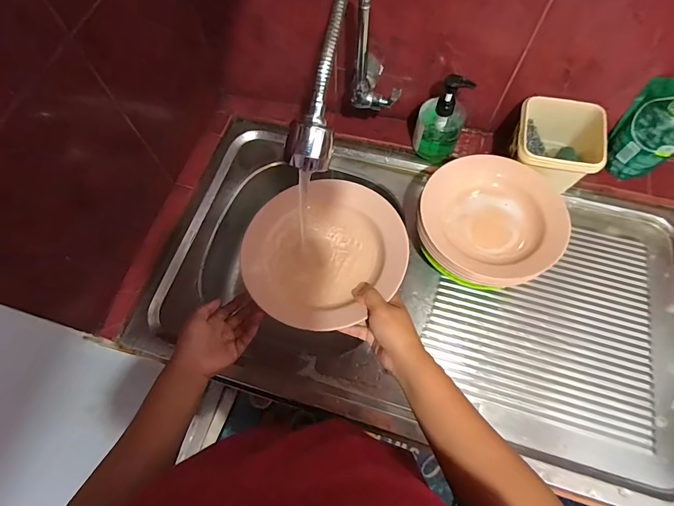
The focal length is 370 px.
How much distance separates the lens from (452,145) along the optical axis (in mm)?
700

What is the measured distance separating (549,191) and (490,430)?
0.398m

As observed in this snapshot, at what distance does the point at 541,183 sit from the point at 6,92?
27.90 inches

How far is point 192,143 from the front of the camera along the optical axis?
2.325 feet

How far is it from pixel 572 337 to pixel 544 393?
0.103 meters

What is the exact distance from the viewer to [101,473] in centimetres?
36.8

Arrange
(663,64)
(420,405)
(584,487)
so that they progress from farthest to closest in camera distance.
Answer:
(663,64), (584,487), (420,405)

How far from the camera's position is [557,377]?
582mm

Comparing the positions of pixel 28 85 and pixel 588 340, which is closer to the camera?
pixel 28 85

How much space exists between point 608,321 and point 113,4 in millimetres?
869

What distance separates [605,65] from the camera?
1.848ft

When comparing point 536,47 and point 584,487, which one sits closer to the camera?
point 584,487

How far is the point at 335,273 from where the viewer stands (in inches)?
20.01

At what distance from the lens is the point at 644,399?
1.826 feet

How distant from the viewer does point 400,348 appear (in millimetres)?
415

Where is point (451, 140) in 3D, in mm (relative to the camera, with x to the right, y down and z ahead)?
(208, -206, 682)

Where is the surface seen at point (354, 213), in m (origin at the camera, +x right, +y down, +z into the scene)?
(0.025, -0.056, 0.534)

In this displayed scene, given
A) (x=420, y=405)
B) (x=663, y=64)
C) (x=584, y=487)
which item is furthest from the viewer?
(x=663, y=64)

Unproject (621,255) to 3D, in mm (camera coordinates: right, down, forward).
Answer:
(488, 4, 649)

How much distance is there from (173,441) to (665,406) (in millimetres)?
672

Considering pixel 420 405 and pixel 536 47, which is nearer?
pixel 420 405

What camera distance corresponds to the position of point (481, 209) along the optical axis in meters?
0.608

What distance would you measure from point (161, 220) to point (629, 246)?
0.823m
